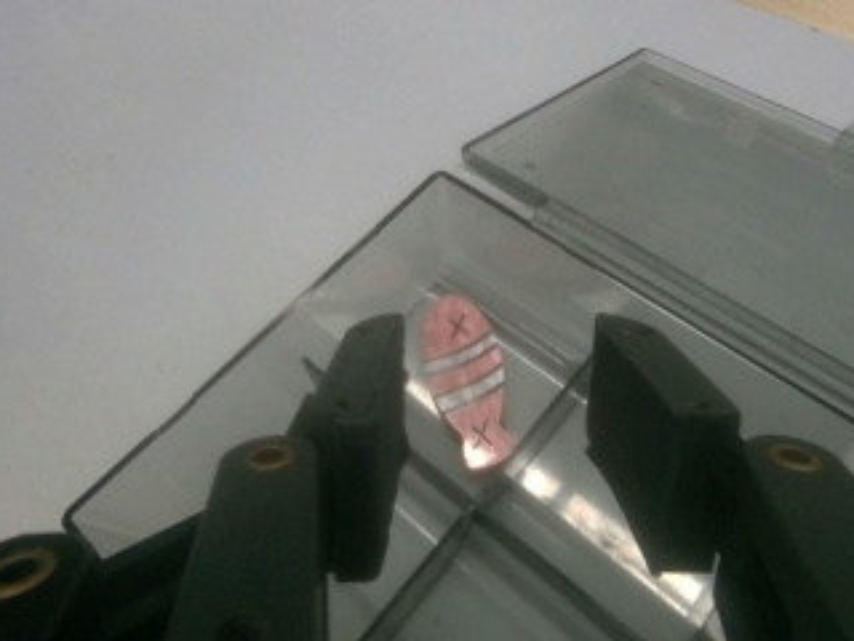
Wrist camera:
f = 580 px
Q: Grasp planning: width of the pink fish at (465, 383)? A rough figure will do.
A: 0.02 metres
